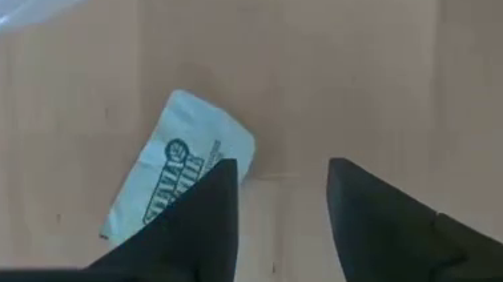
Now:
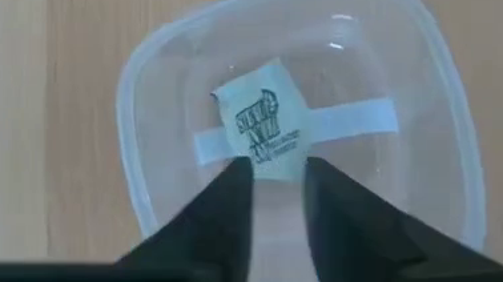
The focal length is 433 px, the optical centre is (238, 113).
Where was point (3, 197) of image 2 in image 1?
out of view
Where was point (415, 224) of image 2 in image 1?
on the gripper
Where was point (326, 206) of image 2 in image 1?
on the gripper
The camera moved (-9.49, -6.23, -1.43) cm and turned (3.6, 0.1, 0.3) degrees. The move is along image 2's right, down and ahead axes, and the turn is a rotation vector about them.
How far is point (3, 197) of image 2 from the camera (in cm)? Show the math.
In image 1: out of view, so can't triangulate
Depth by eye ≈ 17.8 cm
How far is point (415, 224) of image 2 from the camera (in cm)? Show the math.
In image 1: it moves with the camera, so can't triangulate
Depth by eye ≈ 7.0 cm
